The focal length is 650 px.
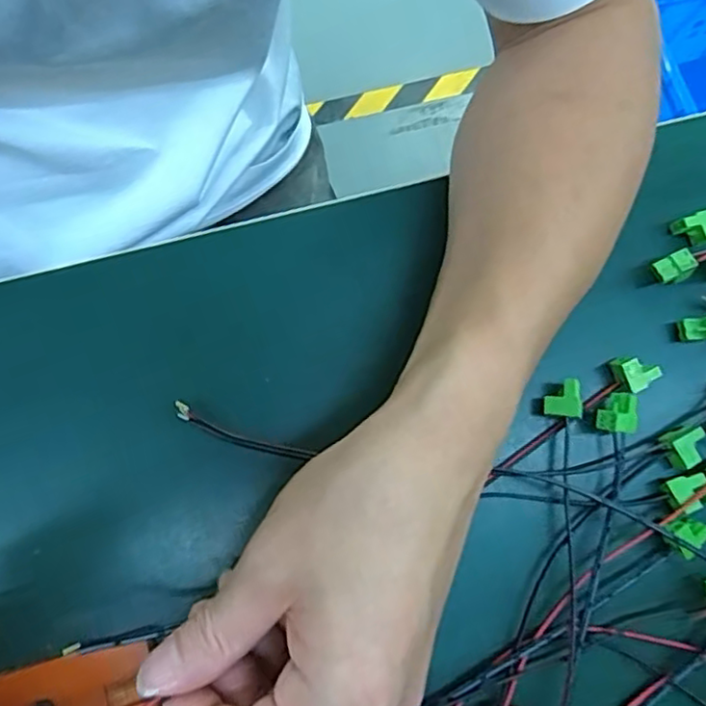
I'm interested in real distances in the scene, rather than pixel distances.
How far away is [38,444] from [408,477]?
0.618ft

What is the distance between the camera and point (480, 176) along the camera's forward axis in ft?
0.958

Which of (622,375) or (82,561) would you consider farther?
(622,375)

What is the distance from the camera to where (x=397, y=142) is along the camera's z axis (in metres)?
1.187

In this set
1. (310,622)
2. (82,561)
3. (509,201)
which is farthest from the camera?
(82,561)

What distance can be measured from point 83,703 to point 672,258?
33.4cm

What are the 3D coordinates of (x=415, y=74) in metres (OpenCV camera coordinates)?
(0.112, -0.514, 1.161)

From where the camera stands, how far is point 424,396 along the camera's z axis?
226mm

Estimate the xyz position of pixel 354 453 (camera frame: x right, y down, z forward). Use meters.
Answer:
(0.000, 0.033, 0.225)

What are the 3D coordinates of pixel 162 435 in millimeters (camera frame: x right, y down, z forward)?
(-92, 39, 307)

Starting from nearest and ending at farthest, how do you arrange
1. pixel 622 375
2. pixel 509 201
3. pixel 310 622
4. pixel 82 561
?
pixel 310 622 < pixel 509 201 < pixel 82 561 < pixel 622 375

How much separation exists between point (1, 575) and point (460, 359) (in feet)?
0.737

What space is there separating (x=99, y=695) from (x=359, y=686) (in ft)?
0.456

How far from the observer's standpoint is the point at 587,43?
0.278m

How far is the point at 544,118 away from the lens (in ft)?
0.881

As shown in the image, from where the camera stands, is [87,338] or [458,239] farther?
[87,338]

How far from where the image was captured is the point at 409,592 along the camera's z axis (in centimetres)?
21.0

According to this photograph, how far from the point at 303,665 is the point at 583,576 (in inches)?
5.91

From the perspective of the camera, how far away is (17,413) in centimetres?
30.5

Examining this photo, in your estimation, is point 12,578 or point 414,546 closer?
point 414,546

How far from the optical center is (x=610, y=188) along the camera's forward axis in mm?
268

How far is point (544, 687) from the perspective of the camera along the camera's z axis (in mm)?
297

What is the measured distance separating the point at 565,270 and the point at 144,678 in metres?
0.215
